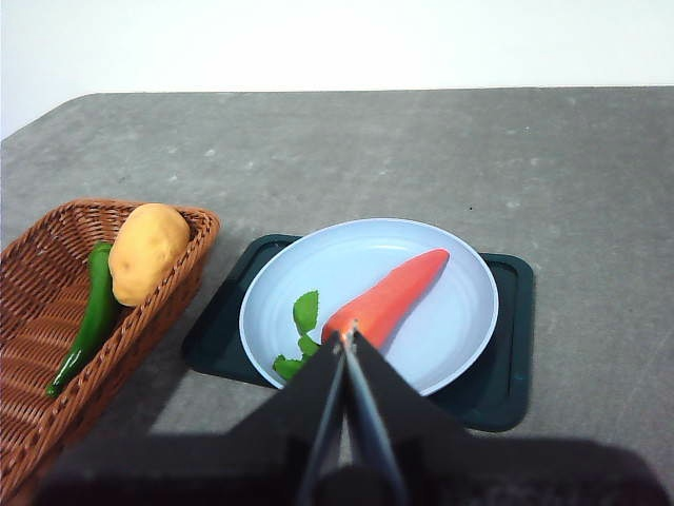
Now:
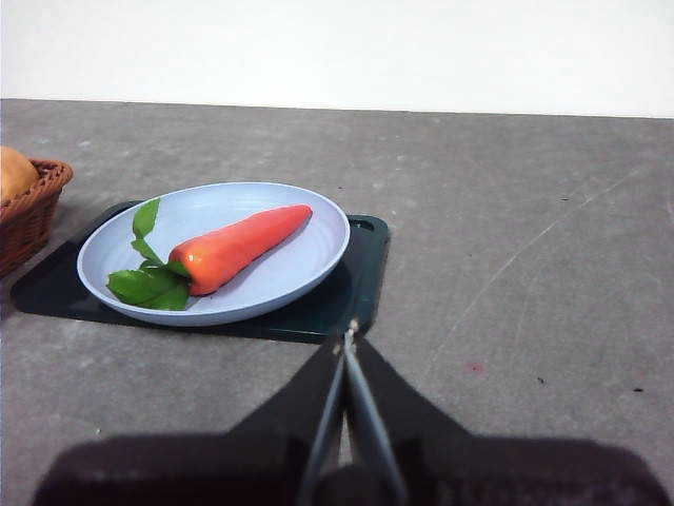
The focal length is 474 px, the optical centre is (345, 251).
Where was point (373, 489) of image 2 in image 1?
on the gripper
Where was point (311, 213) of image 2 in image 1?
[447, 257]
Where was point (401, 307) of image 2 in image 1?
[558, 383]
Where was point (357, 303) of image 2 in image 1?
[511, 383]
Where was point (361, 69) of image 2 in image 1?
[483, 44]
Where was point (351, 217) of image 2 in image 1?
[489, 257]
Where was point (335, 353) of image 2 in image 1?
on the gripper
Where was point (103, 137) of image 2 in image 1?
[226, 143]
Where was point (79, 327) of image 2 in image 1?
[246, 391]
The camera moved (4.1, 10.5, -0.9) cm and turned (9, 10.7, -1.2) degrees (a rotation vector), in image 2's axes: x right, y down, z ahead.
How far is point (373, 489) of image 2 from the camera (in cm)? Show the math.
In image 1: it moves with the camera, so can't triangulate
Depth by eye: about 9.1 cm
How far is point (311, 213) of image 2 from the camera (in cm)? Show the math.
In image 1: (447, 257)
Lens distortion: small
Corrected for the turn = (447, 257) rotated by (-9, -10.7, 1.2) degrees = (357, 333)
Disparity in y = 333 - 213 = 120 px
Pixels from centre = 333 - 251 = 82 px
Depth = (focal length * move down - pixels from centre * move ahead) / disparity = (474 * 10.5 - 82 * (-0.9)) / 120 = (4977 - (-73.8)) / 120 = 5050.8 / 120 = 42.1 cm
